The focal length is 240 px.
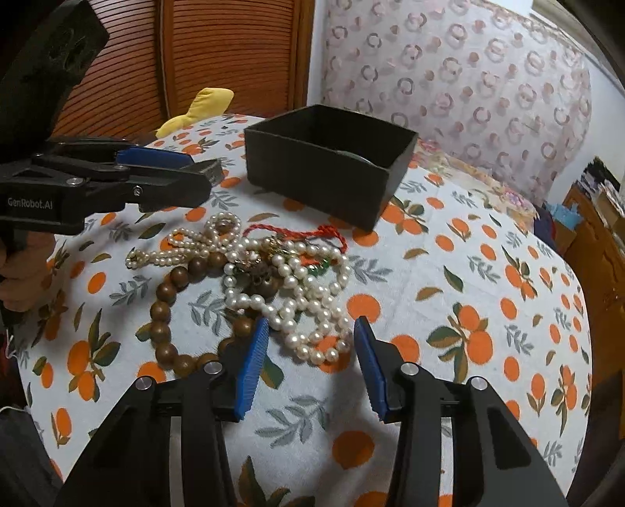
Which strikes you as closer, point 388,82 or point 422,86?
point 422,86

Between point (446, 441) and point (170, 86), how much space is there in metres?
1.001

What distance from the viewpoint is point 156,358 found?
0.343 feet

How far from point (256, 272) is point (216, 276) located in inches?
1.26

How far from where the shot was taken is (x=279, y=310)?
0.134 meters

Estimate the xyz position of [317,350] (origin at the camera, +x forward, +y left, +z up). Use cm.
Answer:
(11.9, -0.3, -4.5)

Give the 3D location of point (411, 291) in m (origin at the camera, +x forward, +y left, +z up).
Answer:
(0.152, -0.068, -0.019)

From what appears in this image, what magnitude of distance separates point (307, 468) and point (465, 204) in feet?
0.943

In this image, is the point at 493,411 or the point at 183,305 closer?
the point at 493,411

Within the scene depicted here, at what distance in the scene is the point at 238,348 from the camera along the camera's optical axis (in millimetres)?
89

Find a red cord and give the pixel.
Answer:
(297, 231)

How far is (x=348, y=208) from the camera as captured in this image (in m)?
0.178

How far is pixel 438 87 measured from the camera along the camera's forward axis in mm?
1270

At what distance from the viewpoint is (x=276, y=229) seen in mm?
180

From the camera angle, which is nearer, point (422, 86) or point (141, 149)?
point (141, 149)

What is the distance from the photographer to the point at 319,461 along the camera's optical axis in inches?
3.35

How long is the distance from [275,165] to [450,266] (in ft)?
0.536

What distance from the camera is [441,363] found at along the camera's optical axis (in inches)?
4.69
